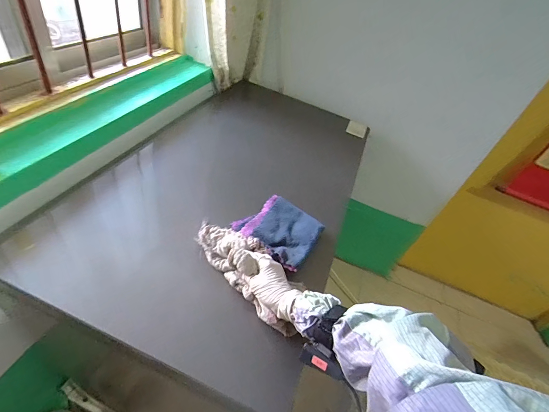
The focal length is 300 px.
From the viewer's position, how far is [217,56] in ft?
3.424

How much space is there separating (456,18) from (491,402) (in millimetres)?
873

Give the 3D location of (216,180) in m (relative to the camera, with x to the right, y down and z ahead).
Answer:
(-0.262, -0.116, 1.374)

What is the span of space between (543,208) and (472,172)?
1.432ft

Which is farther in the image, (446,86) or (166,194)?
(166,194)

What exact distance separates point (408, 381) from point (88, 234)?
42.14 inches

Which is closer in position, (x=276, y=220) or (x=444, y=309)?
(x=276, y=220)

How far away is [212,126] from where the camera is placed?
1288 mm

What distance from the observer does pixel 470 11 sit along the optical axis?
679mm

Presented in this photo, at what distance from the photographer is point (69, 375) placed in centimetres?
99.1

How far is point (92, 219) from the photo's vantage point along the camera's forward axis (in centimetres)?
104.2

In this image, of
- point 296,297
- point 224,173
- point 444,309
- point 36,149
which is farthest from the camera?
point 444,309

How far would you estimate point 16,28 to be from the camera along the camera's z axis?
0.713 m

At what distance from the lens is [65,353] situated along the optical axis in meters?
0.978

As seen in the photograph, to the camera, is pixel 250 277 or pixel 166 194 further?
pixel 166 194

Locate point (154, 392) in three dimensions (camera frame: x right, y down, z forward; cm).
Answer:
(-41.9, 65.6, 106.1)

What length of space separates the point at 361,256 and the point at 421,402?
153.8cm

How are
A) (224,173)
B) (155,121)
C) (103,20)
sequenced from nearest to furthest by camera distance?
1. (103,20)
2. (155,121)
3. (224,173)

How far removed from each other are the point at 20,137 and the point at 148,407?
95.3 centimetres

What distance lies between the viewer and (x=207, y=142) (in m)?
1.320

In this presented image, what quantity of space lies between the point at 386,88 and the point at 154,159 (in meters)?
1.099

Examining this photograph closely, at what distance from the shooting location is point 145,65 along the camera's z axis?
0.992m

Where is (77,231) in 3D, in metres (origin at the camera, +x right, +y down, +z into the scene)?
(-0.654, 0.085, 1.006)
